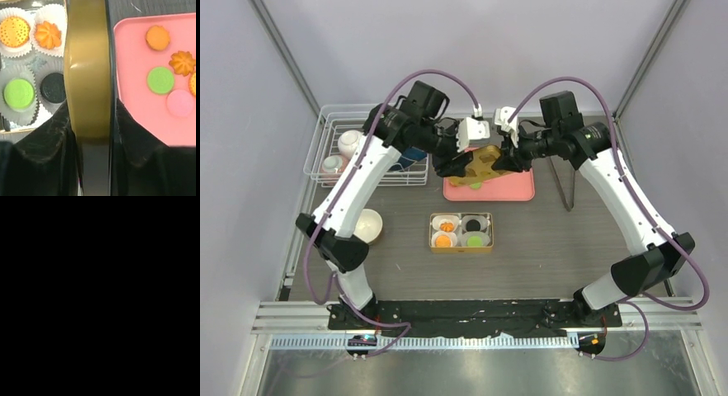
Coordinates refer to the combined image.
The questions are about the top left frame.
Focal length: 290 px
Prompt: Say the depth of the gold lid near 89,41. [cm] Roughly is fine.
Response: about 8 centimeters

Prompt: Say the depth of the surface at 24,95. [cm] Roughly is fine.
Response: about 43 centimeters

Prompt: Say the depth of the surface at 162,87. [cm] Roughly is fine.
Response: about 45 centimeters

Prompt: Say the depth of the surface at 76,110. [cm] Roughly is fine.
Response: about 9 centimeters

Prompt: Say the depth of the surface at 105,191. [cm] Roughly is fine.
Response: about 11 centimeters

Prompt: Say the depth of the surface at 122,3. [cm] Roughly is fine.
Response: about 47 centimeters

